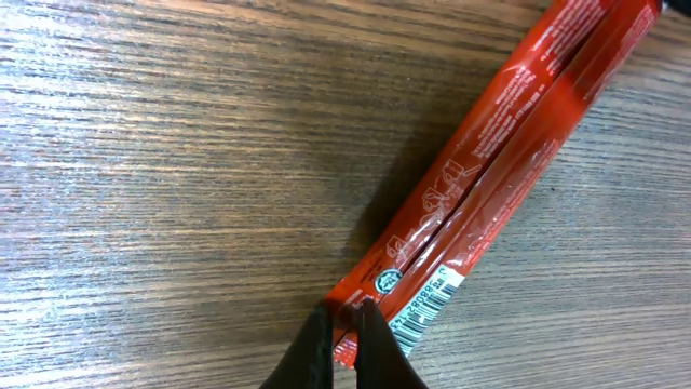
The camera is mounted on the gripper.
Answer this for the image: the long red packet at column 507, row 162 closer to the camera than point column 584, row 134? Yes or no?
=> Yes.
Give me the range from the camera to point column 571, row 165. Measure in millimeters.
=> Approx. 110 millimeters.
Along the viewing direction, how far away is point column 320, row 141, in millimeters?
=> Approx. 85 millimeters.
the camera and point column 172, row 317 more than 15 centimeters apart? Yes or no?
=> No.
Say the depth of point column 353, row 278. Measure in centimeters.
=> Approx. 9.2 centimeters.
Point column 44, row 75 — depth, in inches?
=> Approx. 2.6 inches.
